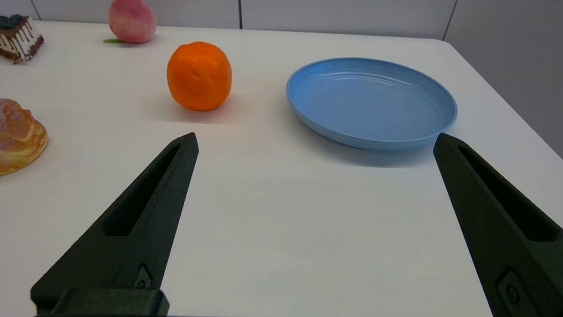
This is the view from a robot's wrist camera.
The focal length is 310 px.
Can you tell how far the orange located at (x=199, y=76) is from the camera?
33.6 centimetres
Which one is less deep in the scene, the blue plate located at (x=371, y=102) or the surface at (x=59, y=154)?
The surface at (x=59, y=154)
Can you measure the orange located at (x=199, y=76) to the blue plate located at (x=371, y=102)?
21.6 centimetres
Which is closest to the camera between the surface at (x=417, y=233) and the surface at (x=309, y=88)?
The surface at (x=417, y=233)
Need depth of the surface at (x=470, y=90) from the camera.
43.5 centimetres
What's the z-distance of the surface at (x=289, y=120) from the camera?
37.5 centimetres
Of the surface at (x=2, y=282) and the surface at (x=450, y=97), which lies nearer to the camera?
The surface at (x=2, y=282)
